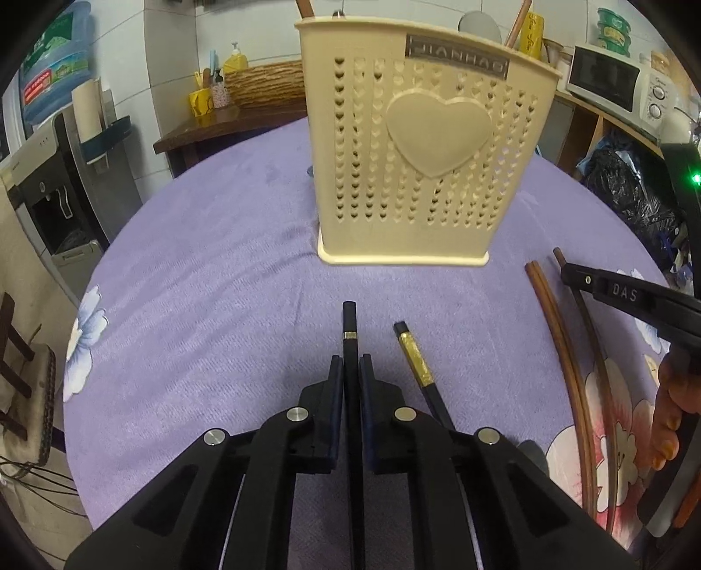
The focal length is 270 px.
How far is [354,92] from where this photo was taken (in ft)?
0.317

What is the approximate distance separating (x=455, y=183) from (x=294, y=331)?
0.127 meters

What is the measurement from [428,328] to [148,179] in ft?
3.195

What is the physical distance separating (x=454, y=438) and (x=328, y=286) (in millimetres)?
122

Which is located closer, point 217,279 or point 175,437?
point 175,437

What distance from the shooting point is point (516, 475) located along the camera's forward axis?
0.048m

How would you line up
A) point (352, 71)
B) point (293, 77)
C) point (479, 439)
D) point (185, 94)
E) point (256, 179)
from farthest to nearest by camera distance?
point (185, 94)
point (293, 77)
point (256, 179)
point (352, 71)
point (479, 439)

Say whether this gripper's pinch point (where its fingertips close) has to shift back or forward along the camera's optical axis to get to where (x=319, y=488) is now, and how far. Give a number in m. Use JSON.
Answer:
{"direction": "back", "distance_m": 0.033}

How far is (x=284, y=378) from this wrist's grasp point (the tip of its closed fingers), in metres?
0.035

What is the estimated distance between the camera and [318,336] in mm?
149

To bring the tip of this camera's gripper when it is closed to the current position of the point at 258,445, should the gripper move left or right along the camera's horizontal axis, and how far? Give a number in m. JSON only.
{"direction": "left", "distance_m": 0.026}

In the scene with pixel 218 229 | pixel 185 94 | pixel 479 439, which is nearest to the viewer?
pixel 479 439

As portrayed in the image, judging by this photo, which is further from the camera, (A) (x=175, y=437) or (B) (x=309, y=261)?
(B) (x=309, y=261)

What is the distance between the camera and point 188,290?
0.548 feet

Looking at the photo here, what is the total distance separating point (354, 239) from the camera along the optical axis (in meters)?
0.173

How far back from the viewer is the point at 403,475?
10.2cm

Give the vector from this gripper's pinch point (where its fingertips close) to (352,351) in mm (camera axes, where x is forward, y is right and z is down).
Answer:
(2, 1, -6)

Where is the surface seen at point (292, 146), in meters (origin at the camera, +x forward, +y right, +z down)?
(0.331, -0.081, -0.208)

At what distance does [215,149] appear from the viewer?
2.090 feet

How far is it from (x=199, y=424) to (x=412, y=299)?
0.475 ft

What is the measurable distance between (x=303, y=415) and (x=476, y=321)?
125 mm

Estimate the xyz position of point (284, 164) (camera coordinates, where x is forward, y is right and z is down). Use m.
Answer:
(0.291, -0.080, -0.157)

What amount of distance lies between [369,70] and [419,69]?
0.076 ft

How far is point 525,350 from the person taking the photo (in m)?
0.142

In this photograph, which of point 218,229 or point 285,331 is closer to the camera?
point 285,331

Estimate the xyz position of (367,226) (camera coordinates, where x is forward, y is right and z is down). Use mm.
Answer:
(165, 11, -42)

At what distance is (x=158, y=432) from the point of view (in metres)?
0.103
